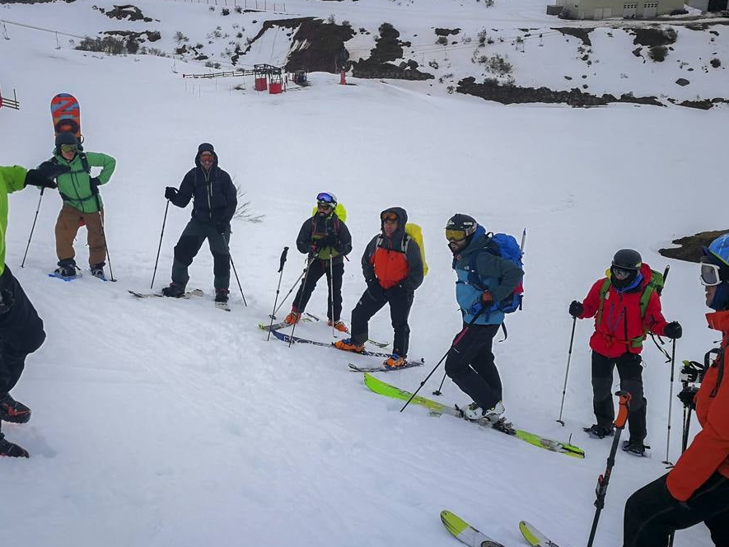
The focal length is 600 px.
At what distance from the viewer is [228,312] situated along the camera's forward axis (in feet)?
26.0

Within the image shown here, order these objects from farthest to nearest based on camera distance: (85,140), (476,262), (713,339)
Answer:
1. (85,140)
2. (713,339)
3. (476,262)

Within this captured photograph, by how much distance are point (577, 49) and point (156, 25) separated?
78.0ft

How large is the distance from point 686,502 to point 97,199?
23.4 ft

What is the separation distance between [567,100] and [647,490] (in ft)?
92.4

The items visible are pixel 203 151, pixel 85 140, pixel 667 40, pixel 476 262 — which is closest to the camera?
pixel 476 262

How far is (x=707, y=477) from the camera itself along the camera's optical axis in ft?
9.87

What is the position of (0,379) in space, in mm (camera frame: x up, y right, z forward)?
(-603, -2073, 3243)

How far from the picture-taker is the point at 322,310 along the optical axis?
31.3 ft

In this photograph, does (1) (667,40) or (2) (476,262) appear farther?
(1) (667,40)

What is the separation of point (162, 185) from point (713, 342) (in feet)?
37.3

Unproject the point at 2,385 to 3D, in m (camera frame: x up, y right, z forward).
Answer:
(-0.64, -2.08, 3.27)

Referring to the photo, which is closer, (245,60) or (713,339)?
(713,339)

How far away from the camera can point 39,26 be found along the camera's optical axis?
32.4 meters

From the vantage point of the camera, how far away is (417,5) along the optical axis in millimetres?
38997

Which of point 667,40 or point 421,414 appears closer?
point 421,414

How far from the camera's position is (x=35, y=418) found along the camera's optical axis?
13.2 feet

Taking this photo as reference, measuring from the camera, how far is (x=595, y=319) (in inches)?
247

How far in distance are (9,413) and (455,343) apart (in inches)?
155

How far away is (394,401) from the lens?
6.16m

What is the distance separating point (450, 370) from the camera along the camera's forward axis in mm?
5953

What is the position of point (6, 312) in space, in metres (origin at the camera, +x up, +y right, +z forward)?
(-0.23, -2.13, 3.39)

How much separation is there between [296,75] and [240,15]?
1350 centimetres
